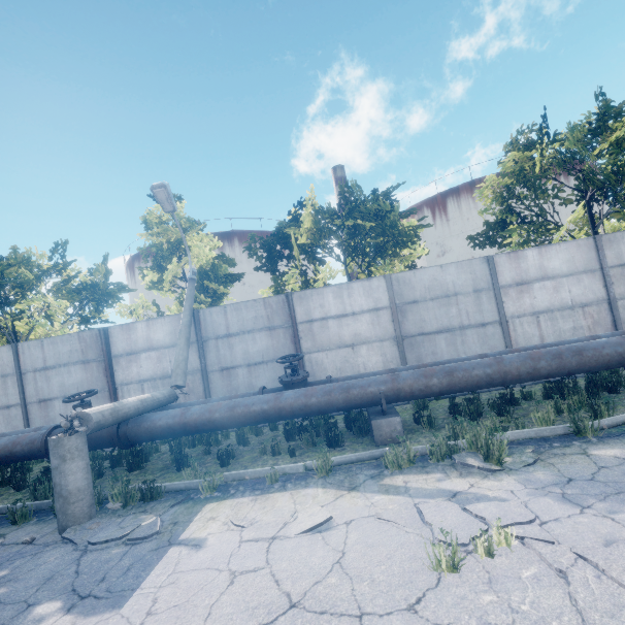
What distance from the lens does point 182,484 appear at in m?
5.83

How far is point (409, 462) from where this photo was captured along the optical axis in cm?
516

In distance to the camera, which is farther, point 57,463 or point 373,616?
point 57,463

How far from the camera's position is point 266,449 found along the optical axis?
7051 millimetres

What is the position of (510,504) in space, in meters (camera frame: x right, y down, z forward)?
(2.22, 2.16, 3.64)

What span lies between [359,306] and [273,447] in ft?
15.0

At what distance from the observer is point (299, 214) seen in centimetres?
1547

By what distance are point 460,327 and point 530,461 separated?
16.8 feet

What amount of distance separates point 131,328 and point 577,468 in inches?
428

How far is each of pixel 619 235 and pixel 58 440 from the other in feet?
44.7

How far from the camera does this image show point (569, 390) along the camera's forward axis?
6965 millimetres

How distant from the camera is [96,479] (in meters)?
7.33

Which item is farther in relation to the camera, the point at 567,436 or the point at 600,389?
the point at 600,389

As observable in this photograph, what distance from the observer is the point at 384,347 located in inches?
370

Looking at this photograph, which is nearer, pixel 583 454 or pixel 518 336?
pixel 583 454

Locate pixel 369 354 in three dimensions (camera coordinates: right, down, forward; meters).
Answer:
(1.64, 1.21, 9.43)

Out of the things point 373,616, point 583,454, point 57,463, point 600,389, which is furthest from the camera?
point 600,389

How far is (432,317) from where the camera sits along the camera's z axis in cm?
937

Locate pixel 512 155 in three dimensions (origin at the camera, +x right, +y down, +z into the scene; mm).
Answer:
(7164, -5631, 11912)

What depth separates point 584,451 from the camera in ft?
15.3

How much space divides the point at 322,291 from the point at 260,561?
704 cm

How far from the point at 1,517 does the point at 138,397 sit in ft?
9.93

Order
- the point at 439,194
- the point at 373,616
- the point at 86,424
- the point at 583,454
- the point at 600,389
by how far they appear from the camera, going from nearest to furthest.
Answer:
the point at 373,616, the point at 583,454, the point at 86,424, the point at 600,389, the point at 439,194
